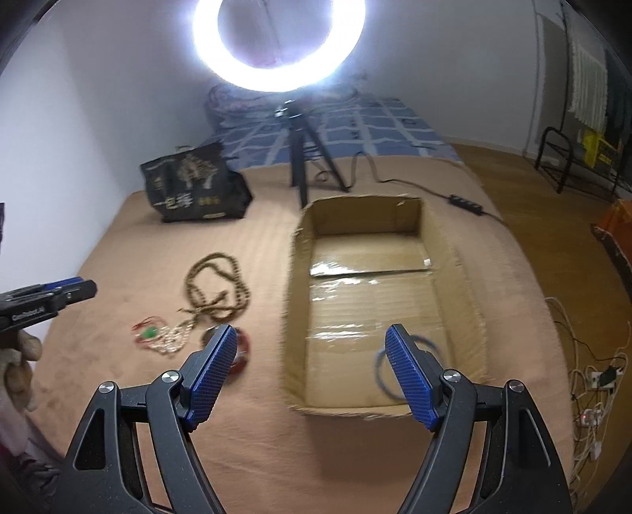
From where this photo was taken, how far away is the point at (134, 298)?
Answer: 13.3 inches
Please give distance of the point at (392, 123) from the point at (397, 94).
Answer: 27.4 inches
Let me know the depth of the point at (392, 123).
Answer: 31.3 inches
